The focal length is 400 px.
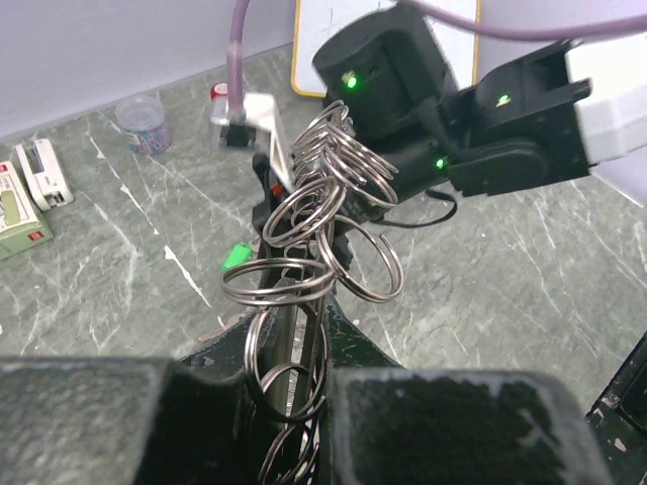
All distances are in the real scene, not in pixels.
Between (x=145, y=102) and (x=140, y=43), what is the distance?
130mm

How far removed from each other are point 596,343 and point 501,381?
53.0cm

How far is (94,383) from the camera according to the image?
1.32 inches

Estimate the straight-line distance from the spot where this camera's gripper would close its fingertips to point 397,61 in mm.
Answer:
161

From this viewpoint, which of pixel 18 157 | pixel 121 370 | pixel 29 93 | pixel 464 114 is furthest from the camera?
pixel 29 93

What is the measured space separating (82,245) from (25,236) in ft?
0.177

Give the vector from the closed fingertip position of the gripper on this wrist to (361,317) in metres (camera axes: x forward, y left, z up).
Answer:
(0.292, -0.042, -0.062)

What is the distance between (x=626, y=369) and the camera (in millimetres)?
439

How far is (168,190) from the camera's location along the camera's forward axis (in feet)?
1.681

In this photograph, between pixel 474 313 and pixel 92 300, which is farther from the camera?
pixel 474 313

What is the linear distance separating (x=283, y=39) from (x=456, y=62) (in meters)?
0.327

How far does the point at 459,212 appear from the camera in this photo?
54.8cm

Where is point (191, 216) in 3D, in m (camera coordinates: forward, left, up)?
(0.493, 0.163, 0.035)

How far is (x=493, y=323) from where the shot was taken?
455 millimetres

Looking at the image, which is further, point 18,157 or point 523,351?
point 18,157

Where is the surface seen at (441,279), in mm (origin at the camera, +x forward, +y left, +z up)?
(482, -145, -42)

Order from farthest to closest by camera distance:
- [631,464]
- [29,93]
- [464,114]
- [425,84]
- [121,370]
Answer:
1. [29,93]
2. [631,464]
3. [464,114]
4. [425,84]
5. [121,370]

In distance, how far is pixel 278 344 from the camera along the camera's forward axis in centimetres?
10.3

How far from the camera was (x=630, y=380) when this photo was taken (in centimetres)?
43.1

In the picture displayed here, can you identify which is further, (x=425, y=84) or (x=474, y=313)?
(x=474, y=313)

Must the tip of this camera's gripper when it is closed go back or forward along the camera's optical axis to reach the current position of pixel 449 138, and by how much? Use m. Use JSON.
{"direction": "forward", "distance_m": 0.104}

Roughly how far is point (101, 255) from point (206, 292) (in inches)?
5.17

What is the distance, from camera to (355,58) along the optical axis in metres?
0.232

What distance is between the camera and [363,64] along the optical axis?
0.234m

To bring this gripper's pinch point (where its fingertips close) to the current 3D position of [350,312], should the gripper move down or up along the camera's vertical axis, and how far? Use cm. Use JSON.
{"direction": "down", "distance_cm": 5.7}

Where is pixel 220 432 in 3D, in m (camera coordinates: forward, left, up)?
(0.054, 0.014, -0.026)

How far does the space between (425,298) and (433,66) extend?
0.943ft
